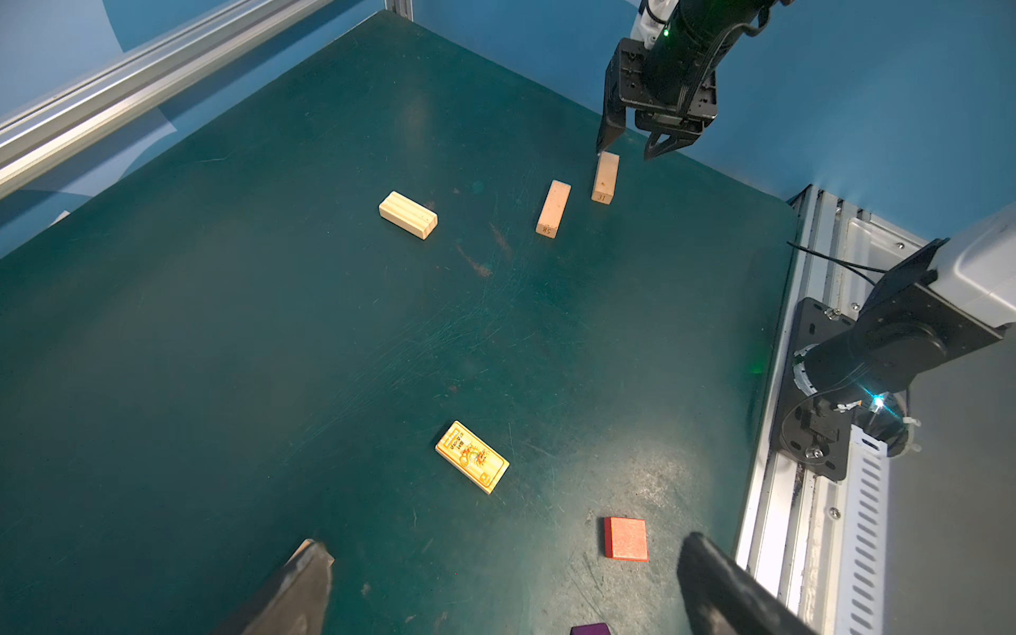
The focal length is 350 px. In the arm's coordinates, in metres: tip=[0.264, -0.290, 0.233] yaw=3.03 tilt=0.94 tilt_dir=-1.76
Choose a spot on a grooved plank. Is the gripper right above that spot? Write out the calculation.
Grooved plank: pixel (408, 215)
Where the gripper would land: (466, 548)
Error right in the image ≈ -0.079 m
Error up in the image ≈ 0.309 m
Image right, in the arm's axes = (cos(yaw), sin(yaw)) = (cos(3.03), sin(3.03)) = (-0.994, 0.111)
Image up, in the arm's axes = (-sin(yaw), cos(yaw)) = (-0.111, -0.994)
Move = error right · image right + error up · image up = -0.079 · (-0.994, 0.111) + 0.309 · (-0.111, -0.994) = (0.044, -0.316) m
Goal = tip + move = (0.264, -0.290) + (0.044, -0.316) = (0.308, -0.606) m
Distance to move = √(0.044² + (-0.316)²) = 0.319 m
Lined up (within 0.02 m)? 0.319 ≥ 0.02, so no
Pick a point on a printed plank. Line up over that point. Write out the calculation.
Printed plank: pixel (471, 456)
Where the gripper would land: (466, 548)
Error right in the image ≈ 0.002 m
Error up in the image ≈ 0.066 m
Image right, in the arm's axes = (cos(yaw), sin(yaw)) = (cos(3.03), sin(3.03)) = (-0.994, 0.111)
Image up, in the arm's axes = (-sin(yaw), cos(yaw)) = (-0.111, -0.994)
Move = error right · image right + error up · image up = 0.002 · (-0.994, 0.111) + 0.066 · (-0.111, -0.994) = (-0.009, -0.065) m
Goal = tip + move = (0.264, -0.290) + (-0.009, -0.065) = (0.255, -0.355) m
Distance to move = √((-0.009)² + (-0.065)²) = 0.066 m
Already lined up (within 0.02 m)? 0.066 ≥ 0.02, so no
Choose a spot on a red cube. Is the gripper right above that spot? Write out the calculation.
Red cube: pixel (626, 537)
Where the gripper would land: (466, 548)
Error right in the image ≈ 0.132 m
Error up in the image ≈ 0.007 m
Image right, in the arm's axes = (cos(yaw), sin(yaw)) = (cos(3.03), sin(3.03)) = (-0.994, 0.111)
Image up, in the arm's axes = (-sin(yaw), cos(yaw)) = (-0.111, -0.994)
Move = error right · image right + error up · image up = 0.132 · (-0.994, 0.111) + 0.007 · (-0.111, -0.994) = (-0.132, 0.008) m
Goal = tip + move = (0.264, -0.290) + (-0.132, 0.008) = (0.132, -0.282) m
Distance to move = √((-0.132)² + 0.008²) = 0.132 m
Lined up (within 0.02 m)? 0.132 ≥ 0.02, so no
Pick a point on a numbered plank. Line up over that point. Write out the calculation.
Numbered plank: pixel (552, 209)
Where the gripper would land: (466, 548)
Error right in the image ≈ 0.089 m
Error up in the image ≈ 0.337 m
Image right, in the arm's axes = (cos(yaw), sin(yaw)) = (cos(3.03), sin(3.03)) = (-0.994, 0.111)
Image up, in the arm's axes = (-sin(yaw), cos(yaw)) = (-0.111, -0.994)
Move = error right · image right + error up · image up = 0.089 · (-0.994, 0.111) + 0.337 · (-0.111, -0.994) = (-0.126, -0.325) m
Goal = tip + move = (0.264, -0.290) + (-0.126, -0.325) = (0.138, -0.615) m
Distance to move = √((-0.126)² + (-0.325)²) = 0.349 m
Already lined up (within 0.02 m)? 0.349 ≥ 0.02, so no
